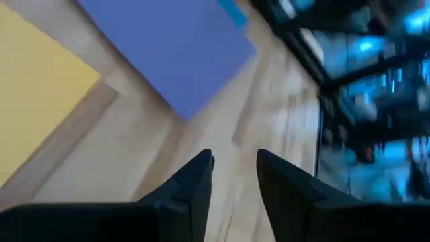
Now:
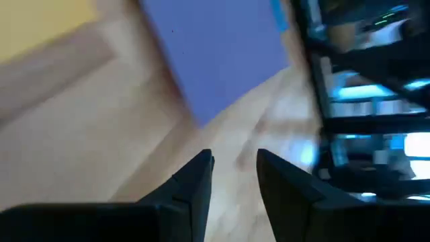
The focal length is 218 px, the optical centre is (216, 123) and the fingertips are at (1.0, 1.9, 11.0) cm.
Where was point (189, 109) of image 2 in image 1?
[177, 113]
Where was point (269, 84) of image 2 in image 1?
[246, 73]
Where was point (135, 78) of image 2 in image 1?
[134, 104]
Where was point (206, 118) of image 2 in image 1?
[191, 115]
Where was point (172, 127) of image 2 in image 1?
[169, 129]
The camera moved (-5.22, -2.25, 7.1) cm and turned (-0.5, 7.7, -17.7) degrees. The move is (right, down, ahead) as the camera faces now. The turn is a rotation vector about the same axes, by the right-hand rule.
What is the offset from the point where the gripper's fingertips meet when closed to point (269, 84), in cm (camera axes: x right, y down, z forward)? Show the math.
In image 1: (246, 73)
Lens distortion: small
With the camera's turn undone = (246, 73) rotated by (0.5, -7.7, 17.7) degrees = (231, 79)
Parallax in x = 231 - 269 = -38 px
Pixels from centre = 231 - 216 = 15 px
Depth = (focal length * move right - pixels from centre * move ahead) / parallax = (218 * (-5.22) - 15 * 7.1) / (-38) = (-1137.96 - 106.5) / (-38) = -1244.46 / (-38) = 32.7 cm
Right of the camera = (x - centre x) * depth / focal length = (269 - 216) * 32.7 / 218 = 8.0 cm
Down from the camera = (y - centre y) * depth / focal length = (84 - 123) * 32.7 / 218 = -5.9 cm
Offset = (right, down, depth) - fingertips = (8.0, -5.9, 32.7) - (1.0, 1.9, 11.0) = (7.0, -7.8, 21.7) cm
Is that point where the fingertips would close? no
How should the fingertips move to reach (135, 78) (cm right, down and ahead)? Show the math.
In image 1: (134, 104)
Lens distortion: small
With the camera's turn undone = (134, 104) rotated by (0.5, -7.7, 17.7) degrees = (110, 71)
Parallax in x = 110 - 135 = -25 px
Pixels from centre = 110 - 216 = -106 px
Depth = (focal length * move right - pixels from centre * move ahead) / parallax = (218 * (-5.22) - (-106) * 7.1) / (-25) = (-1137.96 - (-752.6)) / (-25) = -385.36 / (-25) = 15.4 cm
Right of the camera = (x - centre x) * depth / focal length = (135 - 216) * 15.4 / 218 = -5.7 cm
Down from the camera = (y - centre y) * depth / focal length = (78 - 123) * 15.4 / 218 = -3.2 cm
Offset = (right, down, depth) - fingertips = (-5.7, -3.2, 15.4) - (1.0, 1.9, 11.0) = (-6.7, -5.1, 4.4) cm
Is that point where the fingertips would close? no
